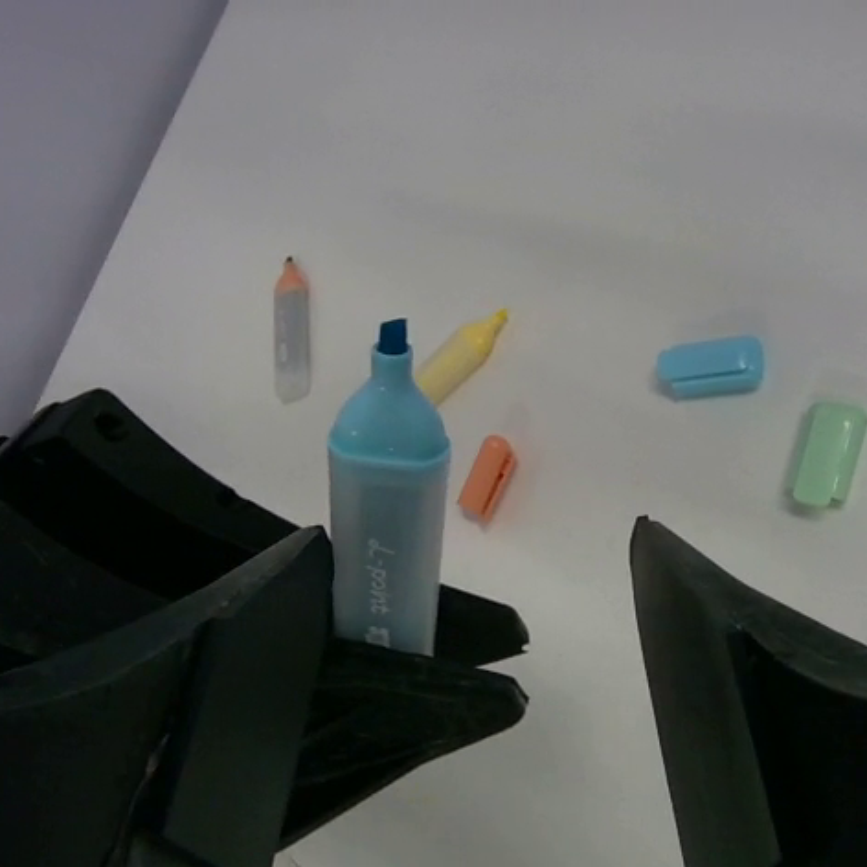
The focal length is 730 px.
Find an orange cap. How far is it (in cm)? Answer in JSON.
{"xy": [493, 467], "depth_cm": 36.3}
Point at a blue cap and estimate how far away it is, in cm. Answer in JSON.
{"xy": [706, 368], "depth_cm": 32.6}
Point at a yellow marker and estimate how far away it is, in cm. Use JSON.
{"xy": [460, 357], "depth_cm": 39.8}
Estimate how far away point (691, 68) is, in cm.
38.4
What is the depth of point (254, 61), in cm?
57.8
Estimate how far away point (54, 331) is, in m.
0.623
